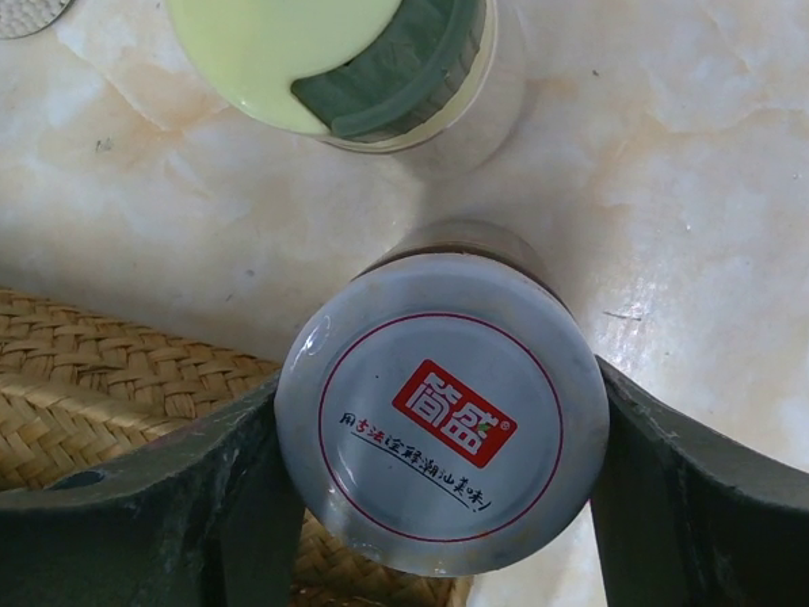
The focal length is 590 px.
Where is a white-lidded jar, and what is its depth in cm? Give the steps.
Position in the image: (443, 413)
Edges: (359, 278), (526, 556)
Size in the image = √((526 - 359)² + (556 - 278)²) = 324 px
Physical size ≈ 5.8 cm
Depth = focal length × physical size / size in the image = 590 × 5.8 / 324 = 10.6 cm
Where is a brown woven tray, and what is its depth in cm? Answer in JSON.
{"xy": [37, 384], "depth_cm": 15.4}
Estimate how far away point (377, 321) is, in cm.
10.0
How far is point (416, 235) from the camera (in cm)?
19.6
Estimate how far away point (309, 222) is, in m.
0.199
